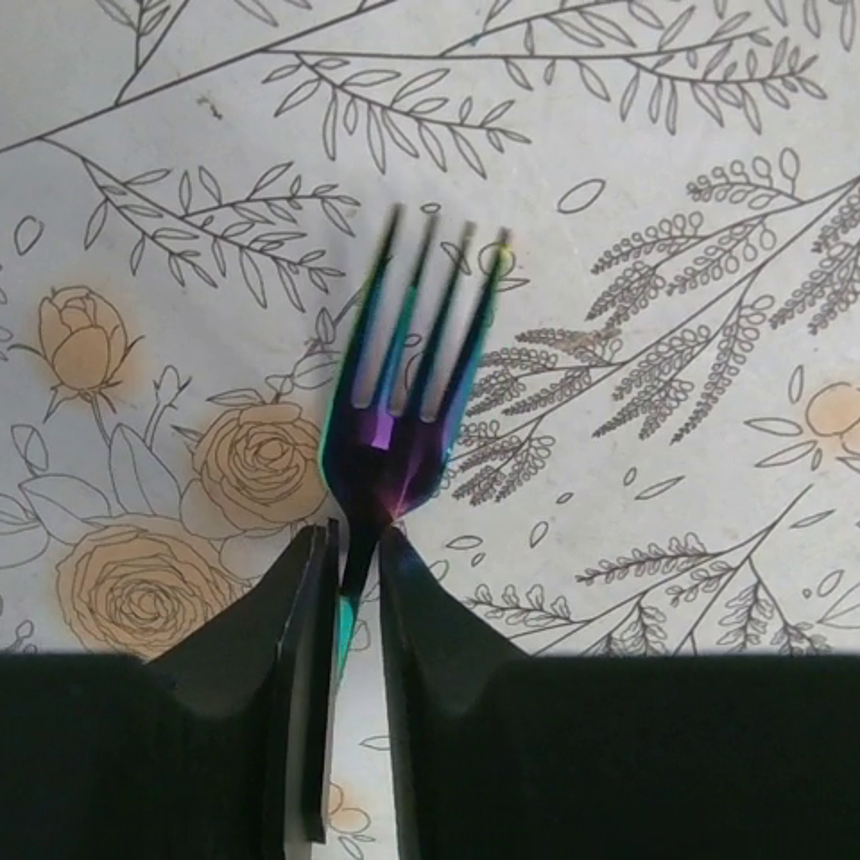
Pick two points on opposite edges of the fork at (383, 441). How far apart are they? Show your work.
Physical size ≈ 2.3 cm
Edges: (326, 424), (446, 460)
Apparent size = √((446 - 326)² + (460 - 424)²) = 125 px
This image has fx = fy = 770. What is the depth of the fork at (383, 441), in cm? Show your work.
Distance = focal length · physical size / apparent size = 770 · 2.3 / 125 = 14.2 cm
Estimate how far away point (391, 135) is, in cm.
11.9
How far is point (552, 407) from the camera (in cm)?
13.7
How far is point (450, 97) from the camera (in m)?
0.117
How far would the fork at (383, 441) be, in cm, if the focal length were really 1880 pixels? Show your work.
Distance = focal length · physical size / apparent size = 1880 · 2.3 / 125 = 34.6 cm
